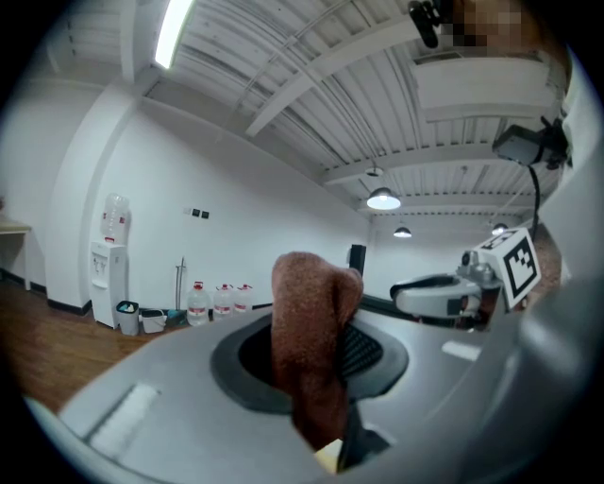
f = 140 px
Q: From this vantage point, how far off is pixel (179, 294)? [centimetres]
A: 117.0
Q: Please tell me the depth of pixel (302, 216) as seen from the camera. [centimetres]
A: 227.2
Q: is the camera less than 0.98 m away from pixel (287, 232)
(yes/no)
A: No.
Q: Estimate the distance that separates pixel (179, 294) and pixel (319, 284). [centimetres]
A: 181.8
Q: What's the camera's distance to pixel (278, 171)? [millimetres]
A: 1970
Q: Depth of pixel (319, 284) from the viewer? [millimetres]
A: 80
